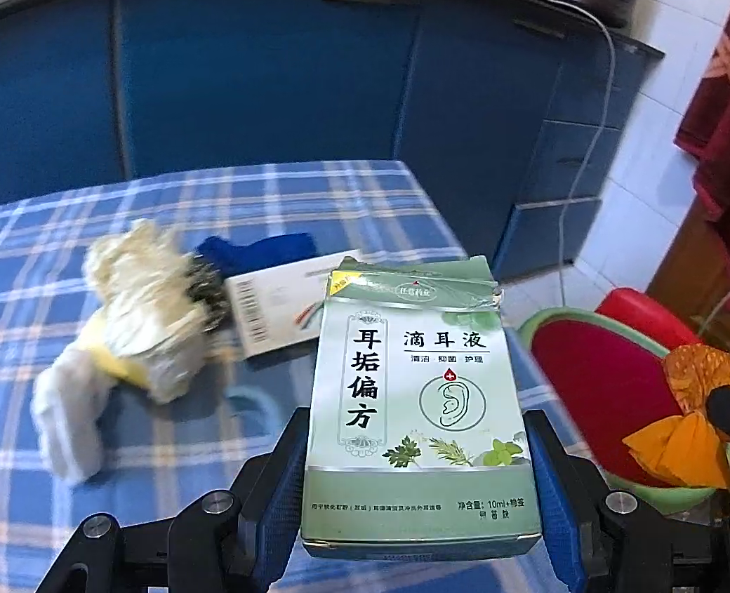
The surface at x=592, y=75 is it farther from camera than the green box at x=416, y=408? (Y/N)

Y.

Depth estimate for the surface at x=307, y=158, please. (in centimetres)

It's about 70.5 cm away.

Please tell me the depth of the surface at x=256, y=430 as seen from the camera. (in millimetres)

I'd estimate 230 mm.

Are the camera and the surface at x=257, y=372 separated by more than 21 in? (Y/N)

N.

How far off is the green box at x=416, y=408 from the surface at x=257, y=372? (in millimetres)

Somewhere around 172 mm.

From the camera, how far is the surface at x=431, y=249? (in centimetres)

About 37.2 cm from the camera.

